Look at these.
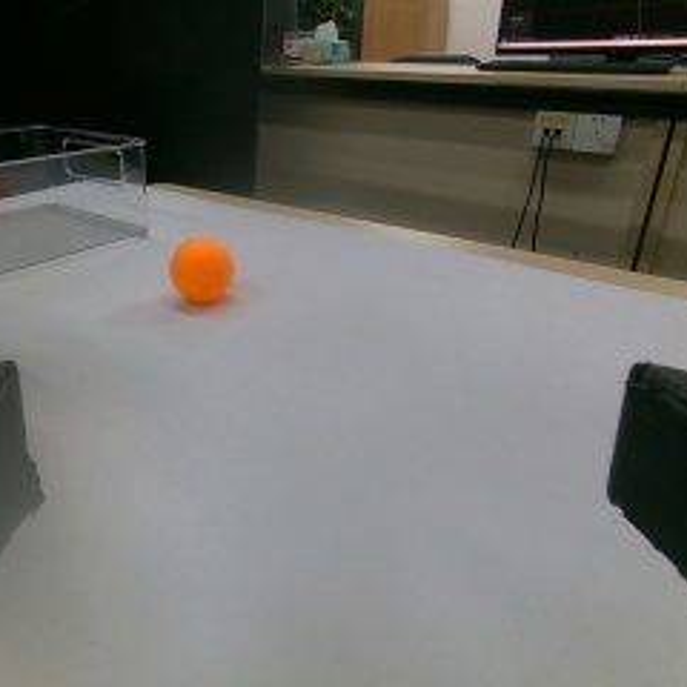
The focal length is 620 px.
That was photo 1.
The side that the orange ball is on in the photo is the left.
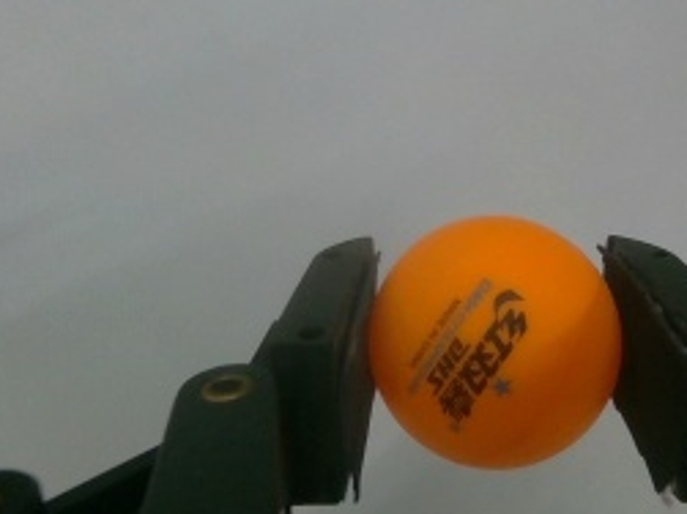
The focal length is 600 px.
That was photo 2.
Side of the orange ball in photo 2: right.
